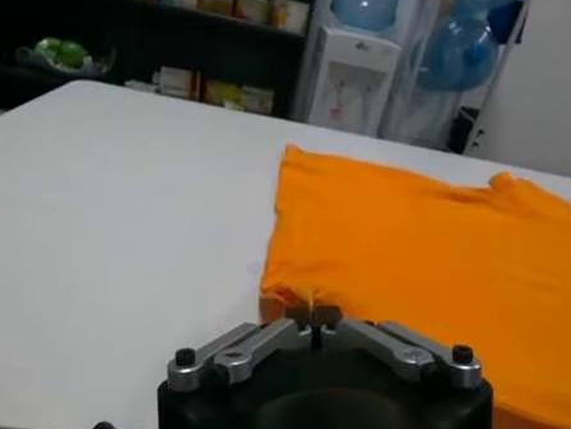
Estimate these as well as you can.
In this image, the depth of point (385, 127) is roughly 2.04 m.
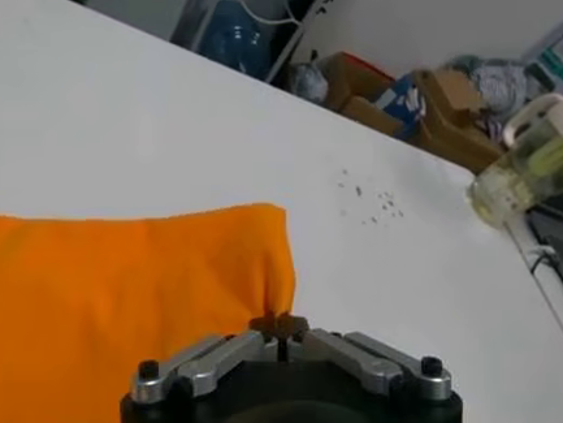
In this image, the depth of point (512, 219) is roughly 0.76 m.
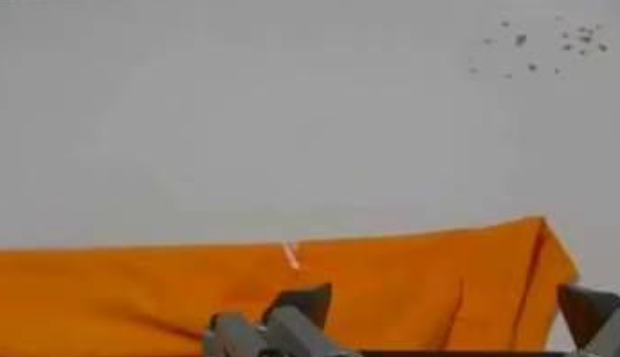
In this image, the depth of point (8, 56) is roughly 0.70 m.
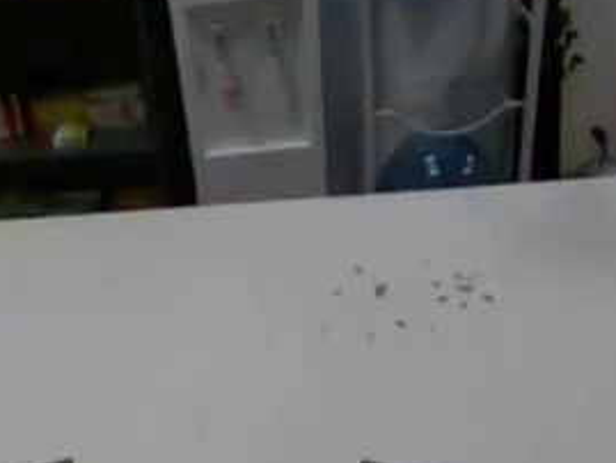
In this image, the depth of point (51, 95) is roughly 1.96 m.
